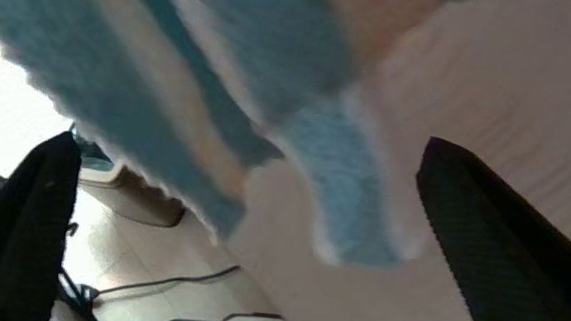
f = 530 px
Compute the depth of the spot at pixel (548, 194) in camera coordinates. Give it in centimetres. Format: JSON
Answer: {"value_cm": 33.8}
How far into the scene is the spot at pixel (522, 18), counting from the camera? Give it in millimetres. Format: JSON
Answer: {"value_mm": 392}
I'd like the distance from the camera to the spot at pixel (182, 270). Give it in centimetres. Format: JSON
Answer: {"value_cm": 121.6}
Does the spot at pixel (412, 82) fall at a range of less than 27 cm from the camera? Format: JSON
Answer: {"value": false}
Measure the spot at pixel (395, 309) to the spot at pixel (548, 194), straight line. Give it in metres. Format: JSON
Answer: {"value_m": 0.112}
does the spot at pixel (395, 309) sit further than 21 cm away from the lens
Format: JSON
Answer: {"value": true}
